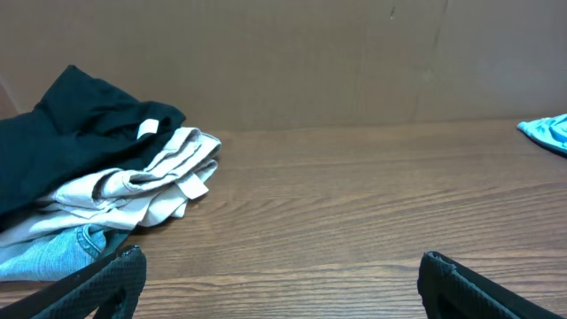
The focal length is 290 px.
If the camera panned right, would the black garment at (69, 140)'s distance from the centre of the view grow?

yes

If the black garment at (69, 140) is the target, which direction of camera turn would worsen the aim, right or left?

right

